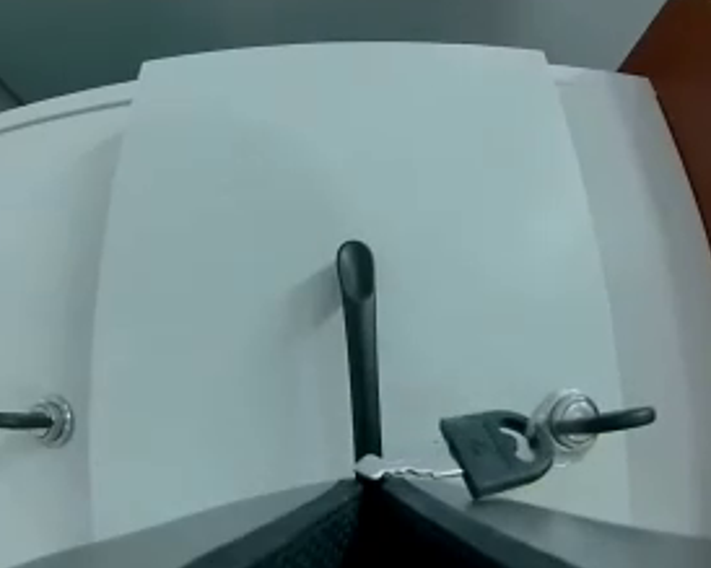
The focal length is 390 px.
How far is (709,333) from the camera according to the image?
136 millimetres

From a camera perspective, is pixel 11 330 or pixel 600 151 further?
pixel 600 151

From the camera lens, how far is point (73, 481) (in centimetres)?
12.2

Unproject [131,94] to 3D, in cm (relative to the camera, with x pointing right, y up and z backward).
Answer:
(-11.1, 9.4, -16.9)

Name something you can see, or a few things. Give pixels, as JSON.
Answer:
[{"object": "black bar handle", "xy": [354, 322]}, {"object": "key", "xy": [494, 455]}]

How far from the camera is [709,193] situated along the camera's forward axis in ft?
0.471

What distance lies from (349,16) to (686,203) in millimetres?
432

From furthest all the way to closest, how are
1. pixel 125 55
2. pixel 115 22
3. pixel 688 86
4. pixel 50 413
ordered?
pixel 125 55
pixel 115 22
pixel 688 86
pixel 50 413

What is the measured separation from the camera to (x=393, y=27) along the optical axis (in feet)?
1.461

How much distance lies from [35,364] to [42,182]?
0.086m

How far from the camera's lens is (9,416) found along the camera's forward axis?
116 mm

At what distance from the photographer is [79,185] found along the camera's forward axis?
155 mm

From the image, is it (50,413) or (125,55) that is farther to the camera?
(125,55)

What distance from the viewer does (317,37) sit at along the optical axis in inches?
17.98

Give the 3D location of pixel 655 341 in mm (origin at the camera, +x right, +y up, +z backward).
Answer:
(122, -23, -136)

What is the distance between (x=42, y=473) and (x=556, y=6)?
2.057 ft

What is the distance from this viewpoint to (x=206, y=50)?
0.459 metres

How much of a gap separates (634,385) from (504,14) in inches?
18.96
